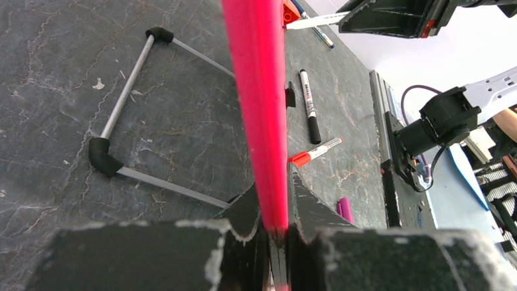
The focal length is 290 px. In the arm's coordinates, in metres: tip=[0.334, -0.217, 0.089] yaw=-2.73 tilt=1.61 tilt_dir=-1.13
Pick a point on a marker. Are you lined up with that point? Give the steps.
Marker: at (310, 111)
Where the gripper would land if lowered vertically: (200, 226)
Gap right in the picture ≈ 0.122 m
Gap up in the picture ≈ 0.198 m
Picture right, in the arm's axes = (cos(yaw), sin(yaw)) = (cos(-2.73), sin(-2.73)) = (-0.916, -0.400)
Picture up, in the arm's axes = (-sin(yaw), cos(yaw)) = (0.400, -0.916)
Move = gap right × picture right + gap up × picture up = 0.122 × (-0.916, -0.400) + 0.198 × (0.400, -0.916) = (-0.033, -0.230) m
New position = tip + move = (0.334, -0.217) + (-0.033, -0.230) = (0.301, -0.447) m
Distance to move = √((-0.033)² + (-0.230)²) = 0.232 m
Lined up (within 0.02 m)? 0.232 ≥ 0.02, so no
